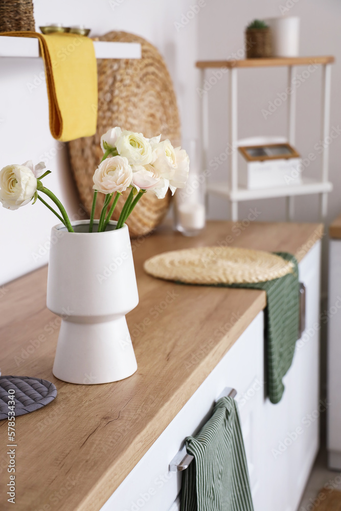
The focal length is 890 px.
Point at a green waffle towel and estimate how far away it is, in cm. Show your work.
Position in the image: (279, 325)
Edges: (275, 403), (282, 252)
Size in the image = √((282 − 275)² + (403 − 252)²) = 151 px
Physical size ≈ 31.1 cm
Distance from the camera = focal length × physical size / size in the image = 890 × 31.1 / 151 = 183.3 cm
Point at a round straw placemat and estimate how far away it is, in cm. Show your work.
Position in the image: (133, 113)
Edges: (117, 218), (139, 38)
Size in the image = √((139 − 117)² + (218 − 38)²) = 181 px
Physical size ≈ 42.2 cm
Distance from the camera = focal length × physical size / size in the image = 890 × 42.2 / 181 = 207.5 cm
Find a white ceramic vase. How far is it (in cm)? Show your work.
Position in the image: (91, 303)
Edges: (87, 220), (96, 382)
Size in the image = √((96 − 87)² + (382 − 220)²) = 162 px
Physical size ≈ 26.0 cm
Distance from the camera = focal length × physical size / size in the image = 890 × 26.0 / 162 = 142.8 cm
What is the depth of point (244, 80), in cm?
254.9
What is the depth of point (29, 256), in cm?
184.8
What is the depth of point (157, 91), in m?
2.154
